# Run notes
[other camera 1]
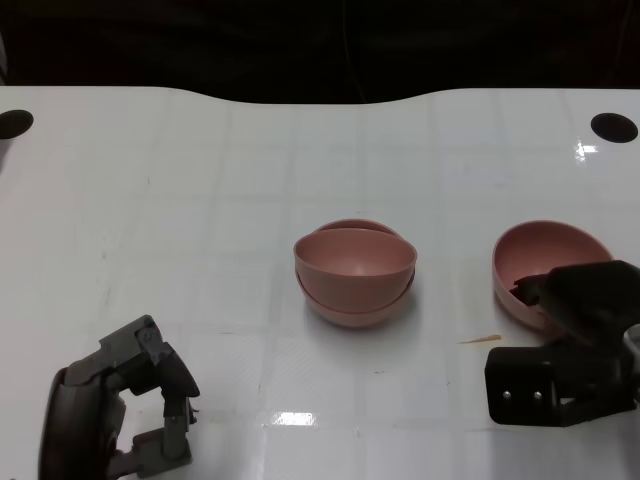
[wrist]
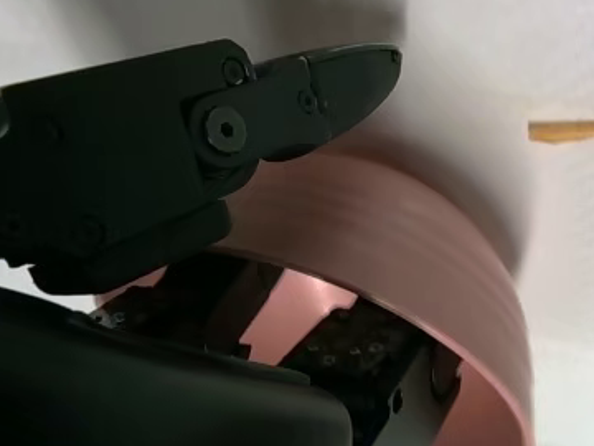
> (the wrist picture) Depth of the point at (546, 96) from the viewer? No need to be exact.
~0.14 metres.
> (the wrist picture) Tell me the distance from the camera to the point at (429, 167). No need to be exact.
~0.18 metres.
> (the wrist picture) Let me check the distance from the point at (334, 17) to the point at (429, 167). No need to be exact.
~0.05 metres.
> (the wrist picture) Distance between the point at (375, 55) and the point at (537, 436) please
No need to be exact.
~0.23 metres.
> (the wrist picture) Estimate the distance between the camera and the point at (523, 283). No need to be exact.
~0.20 metres.
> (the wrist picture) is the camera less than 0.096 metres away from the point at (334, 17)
No.
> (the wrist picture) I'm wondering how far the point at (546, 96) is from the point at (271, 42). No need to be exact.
~0.07 metres.
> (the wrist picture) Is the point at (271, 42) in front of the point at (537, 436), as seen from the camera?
Yes.
